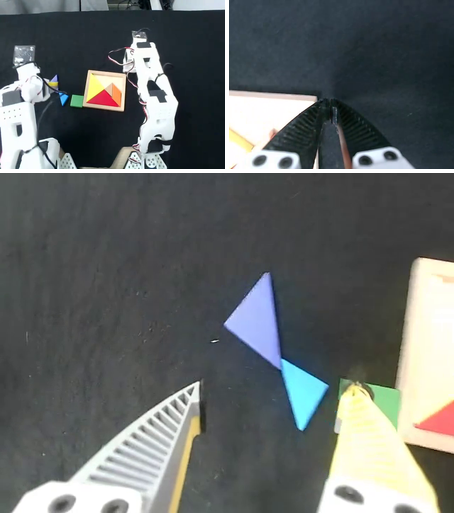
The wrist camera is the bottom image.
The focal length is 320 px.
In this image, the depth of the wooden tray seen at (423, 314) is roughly 210mm.
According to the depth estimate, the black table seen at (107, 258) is 235mm from the camera.
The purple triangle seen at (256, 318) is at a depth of 217mm.
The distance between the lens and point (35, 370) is 232mm.
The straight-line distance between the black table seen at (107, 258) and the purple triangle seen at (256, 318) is 117mm.
